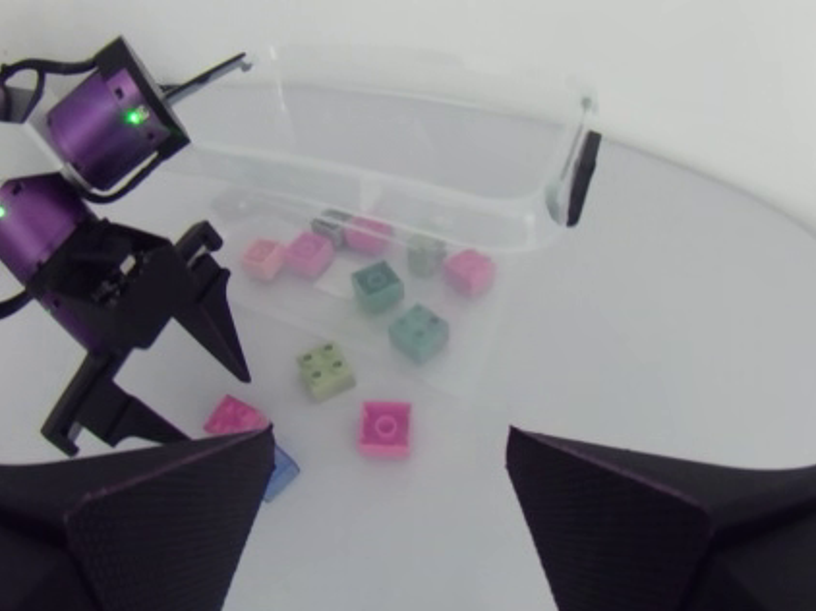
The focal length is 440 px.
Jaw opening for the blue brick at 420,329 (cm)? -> 3.6
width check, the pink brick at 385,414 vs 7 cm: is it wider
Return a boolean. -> False
